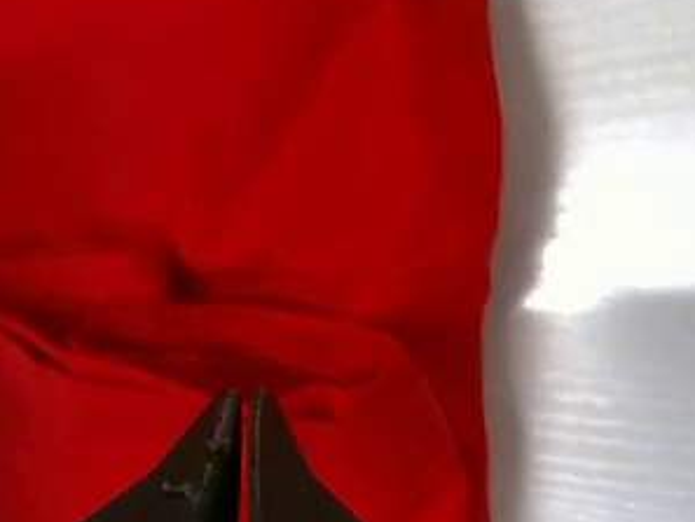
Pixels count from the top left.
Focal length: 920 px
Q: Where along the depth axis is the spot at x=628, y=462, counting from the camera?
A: Close to 0.214 metres.
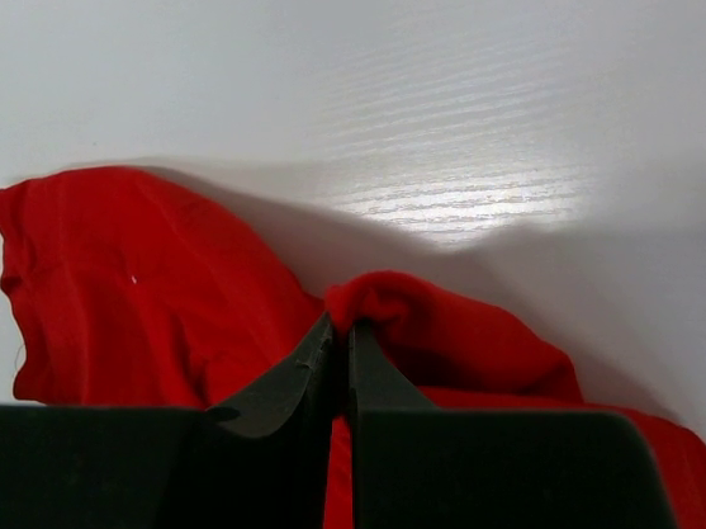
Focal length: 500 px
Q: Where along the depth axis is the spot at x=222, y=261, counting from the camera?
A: Close to 0.250 metres.
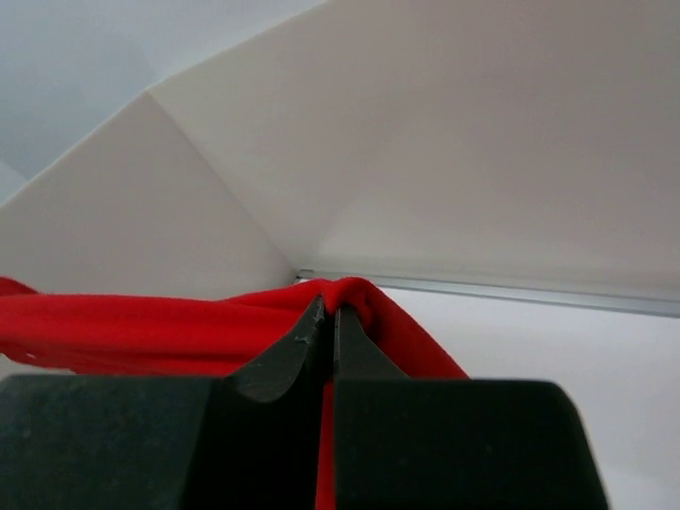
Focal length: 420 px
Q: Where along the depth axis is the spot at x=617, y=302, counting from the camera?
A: Close to 0.650 metres.
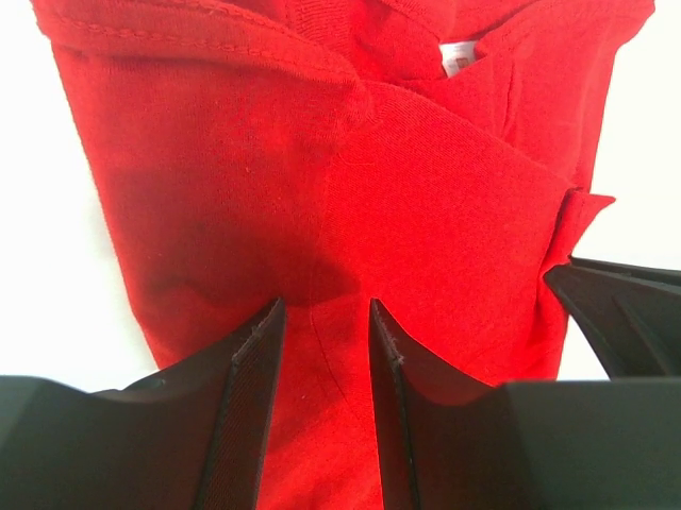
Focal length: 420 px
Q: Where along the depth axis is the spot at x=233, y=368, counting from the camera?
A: Close to 0.084 metres.
